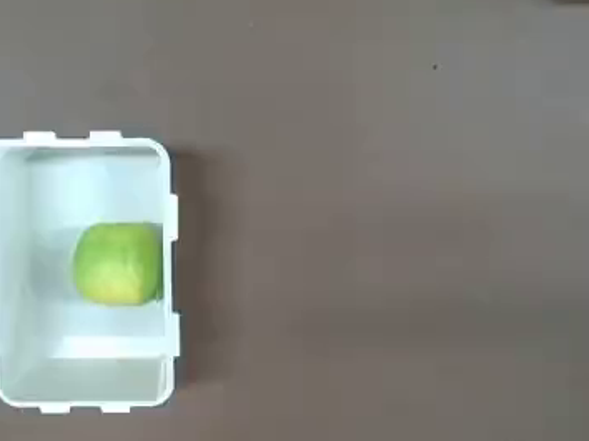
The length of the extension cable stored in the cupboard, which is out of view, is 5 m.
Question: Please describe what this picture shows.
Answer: The picture shows a rounded green object resembling an apple inside a white container on a plain brownish surface.

Question: Compute the depth of the spot at pixel 150,232 in camera coordinates. Use mm. Roughly is fine.
Answer: 560 mm

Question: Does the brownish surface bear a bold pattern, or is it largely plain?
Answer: The surface is largely plain.

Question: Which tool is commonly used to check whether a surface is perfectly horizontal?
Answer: A spirit level

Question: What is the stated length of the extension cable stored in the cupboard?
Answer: The extension cable is stated to be 5 m long.

Question: which of the spot at pixel 57,398 and the spot at pixel 44,275 does the camera see from farther away
Answer: the spot at pixel 44,275

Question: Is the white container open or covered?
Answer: The white container is open.

Question: Please compare the spot at pixel 586,351 and the green apple located at 118,262 and say which is nearer to the camera.
Answer: the green apple located at 118,262

